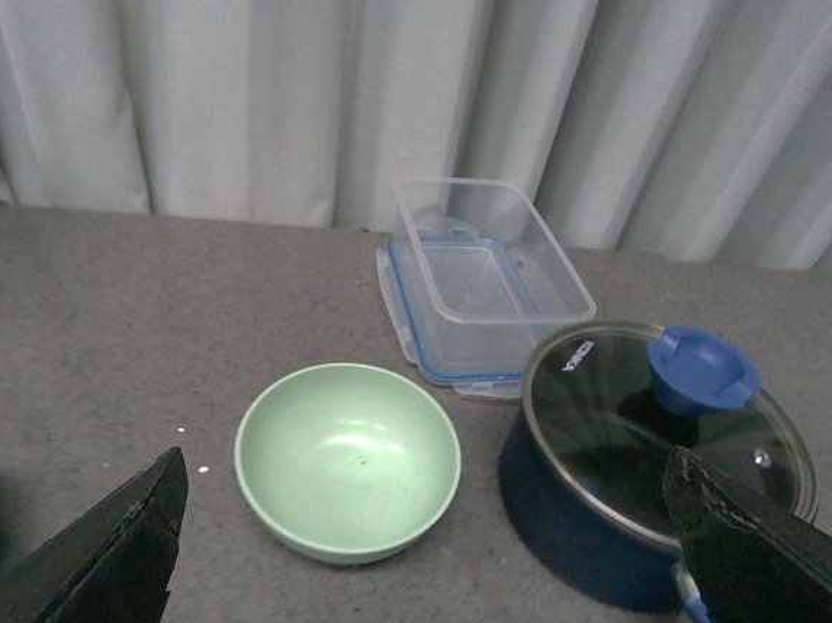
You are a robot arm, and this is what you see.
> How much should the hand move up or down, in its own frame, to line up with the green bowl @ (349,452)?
Down 20 cm
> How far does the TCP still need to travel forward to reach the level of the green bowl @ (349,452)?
23 cm
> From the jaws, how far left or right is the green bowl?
Left 2 cm
